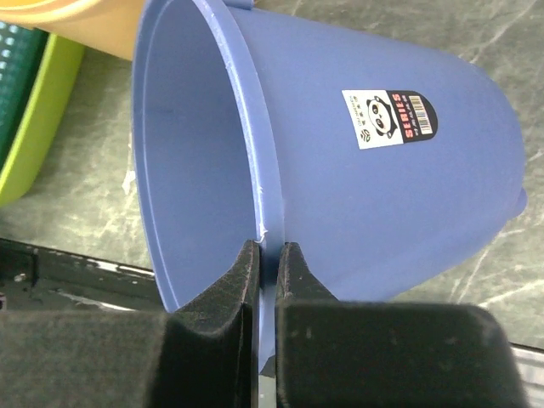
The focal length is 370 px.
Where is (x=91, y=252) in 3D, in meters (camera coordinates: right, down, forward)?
(-0.265, 0.071, 0.553)

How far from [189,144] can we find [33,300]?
0.47 meters

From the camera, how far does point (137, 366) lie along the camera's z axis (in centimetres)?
3.1

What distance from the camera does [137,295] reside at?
54.4cm

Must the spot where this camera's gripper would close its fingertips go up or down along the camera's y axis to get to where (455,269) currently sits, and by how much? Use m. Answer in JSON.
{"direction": "down", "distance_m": 0.064}

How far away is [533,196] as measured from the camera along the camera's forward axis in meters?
0.41

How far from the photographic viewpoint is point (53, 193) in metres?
0.55

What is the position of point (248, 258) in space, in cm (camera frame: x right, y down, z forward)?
(-0.7, 1.8, 11.9)

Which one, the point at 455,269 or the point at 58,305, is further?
the point at 58,305

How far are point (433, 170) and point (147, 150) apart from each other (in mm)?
194

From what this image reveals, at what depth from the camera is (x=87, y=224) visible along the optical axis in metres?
0.55

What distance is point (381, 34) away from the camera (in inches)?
16.91

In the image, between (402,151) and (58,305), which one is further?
(58,305)

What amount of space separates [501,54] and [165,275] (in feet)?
1.40

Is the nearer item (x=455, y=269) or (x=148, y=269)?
(x=455, y=269)

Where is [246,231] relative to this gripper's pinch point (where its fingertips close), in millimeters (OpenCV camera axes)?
(-21, 3, 139)

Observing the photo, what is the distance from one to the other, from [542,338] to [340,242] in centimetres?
43.5

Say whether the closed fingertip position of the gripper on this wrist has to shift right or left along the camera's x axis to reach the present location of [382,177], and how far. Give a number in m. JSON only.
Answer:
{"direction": "right", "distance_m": 0.052}

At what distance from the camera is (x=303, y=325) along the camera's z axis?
33 mm

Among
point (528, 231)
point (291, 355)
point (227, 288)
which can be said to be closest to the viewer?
point (291, 355)

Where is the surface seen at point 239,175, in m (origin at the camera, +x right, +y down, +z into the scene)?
(-0.025, -0.022, 0.290)

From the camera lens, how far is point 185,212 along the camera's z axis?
0.905 ft

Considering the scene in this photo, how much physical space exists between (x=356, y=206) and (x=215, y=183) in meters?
0.15

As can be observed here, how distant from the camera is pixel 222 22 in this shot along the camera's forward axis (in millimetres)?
148

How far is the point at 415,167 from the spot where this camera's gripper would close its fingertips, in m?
0.09

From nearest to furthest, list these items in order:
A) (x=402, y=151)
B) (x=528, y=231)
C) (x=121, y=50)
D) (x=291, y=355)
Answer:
(x=291, y=355)
(x=402, y=151)
(x=121, y=50)
(x=528, y=231)

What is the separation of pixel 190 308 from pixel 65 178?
21.55 inches
